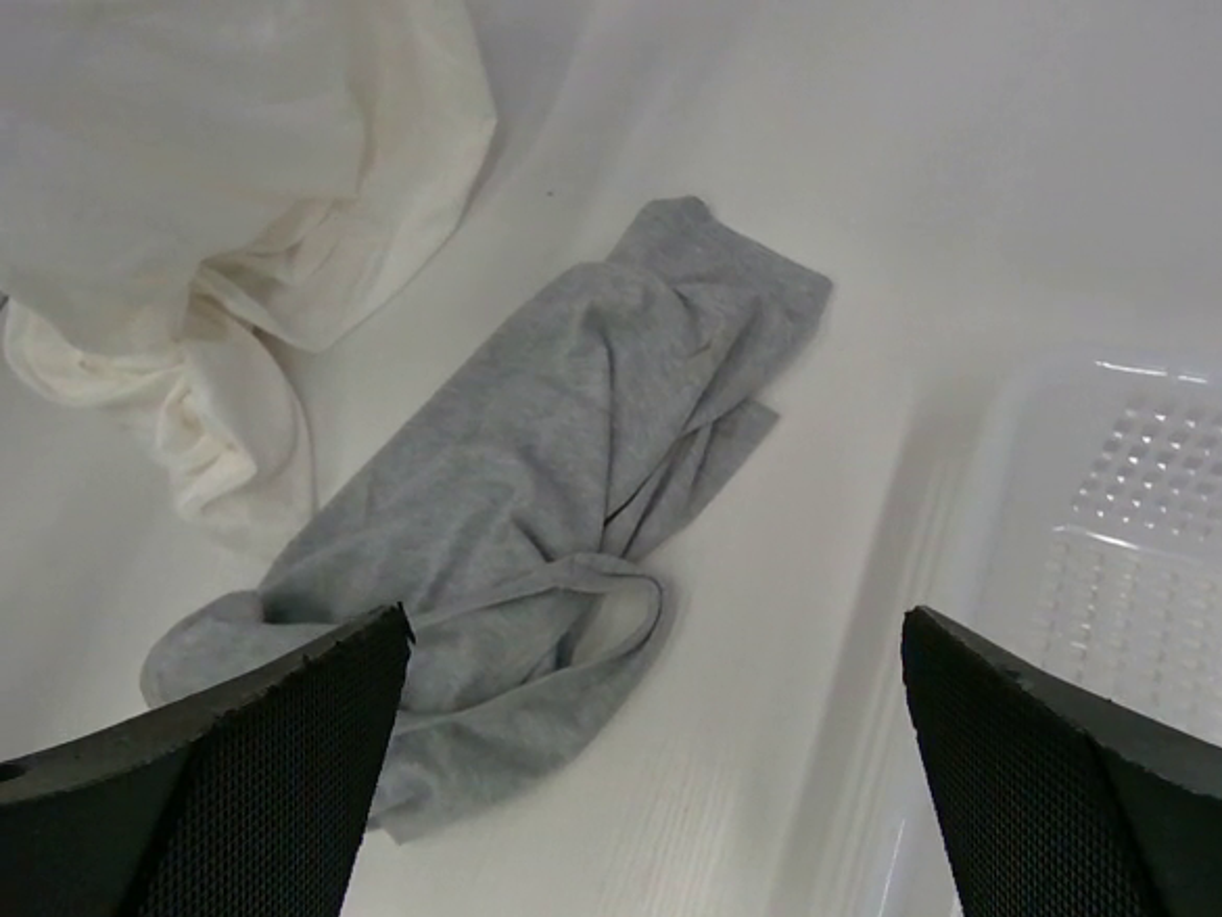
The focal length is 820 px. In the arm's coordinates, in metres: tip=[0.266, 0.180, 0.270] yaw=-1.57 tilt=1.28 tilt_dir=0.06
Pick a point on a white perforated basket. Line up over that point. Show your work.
White perforated basket: at (1143, 548)
Where the gripper would land: (753, 763)
Gap right in the picture: about 0.187 m
Gap up in the picture: about 0.092 m
Picture right, in the arm's axes = (cos(yaw), sin(yaw)) = (cos(-1.57), sin(-1.57)) = (0.001, -1.000)
Picture up, in the arm's axes = (-sin(yaw), cos(yaw)) = (1.000, 0.001)
Move = gap right * picture right + gap up * picture up = 0.187 * (0.001, -1.000) + 0.092 * (1.000, 0.001) = (0.092, -0.187) m
Target = tip + move = (0.266, 0.180) + (0.092, -0.187) = (0.358, -0.007) m
Length of the move = sqrt(0.092^2 + (-0.187)^2) = 0.208 m
Lined up before moving (within 0.02 m)? 0.208 >= 0.02, so no
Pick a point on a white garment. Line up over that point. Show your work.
White garment: at (224, 172)
Where the gripper would land: (753, 763)
Gap right in the picture: about -0.257 m
Gap up in the picture: about 0.288 m
Picture right, in the arm's axes = (cos(yaw), sin(yaw)) = (cos(-1.57), sin(-1.57)) = (0.001, -1.000)
Picture up, in the arm's axes = (-sin(yaw), cos(yaw)) = (1.000, 0.001)
Move = gap right * picture right + gap up * picture up = -0.257 * (0.001, -1.000) + 0.288 * (1.000, 0.001) = (0.288, 0.257) m
Target = tip + move = (0.266, 0.180) + (0.288, 0.257) = (0.554, 0.437) m
Length of the move = sqrt(0.288^2 + 0.257^2) = 0.386 m
Lined up before moving (within 0.02 m)? 0.386 >= 0.02, so no
